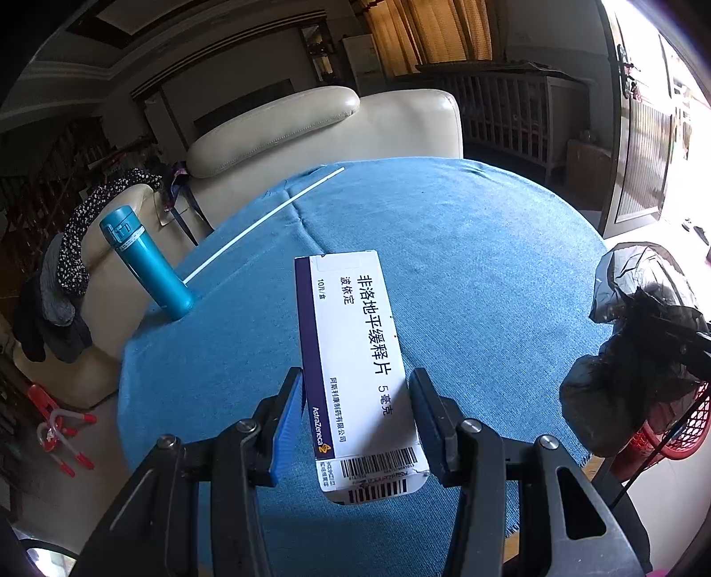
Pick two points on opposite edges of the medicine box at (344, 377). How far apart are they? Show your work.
Physical span: about 4.4 cm
Endpoints: (304, 385), (403, 366)
Apparent span = sqrt((403 - 304)^2 + (385 - 366)^2) = 101 px
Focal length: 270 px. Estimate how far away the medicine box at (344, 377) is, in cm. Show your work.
Depth = focal length * physical span / apparent span = 270 * 4.4 / 101 = 11.8 cm
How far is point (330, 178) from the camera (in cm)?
66.6
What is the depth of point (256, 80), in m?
2.985
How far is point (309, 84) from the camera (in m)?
3.320
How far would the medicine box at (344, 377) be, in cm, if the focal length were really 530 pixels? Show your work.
Depth = focal length * physical span / apparent span = 530 * 4.4 / 101 = 23.1 cm
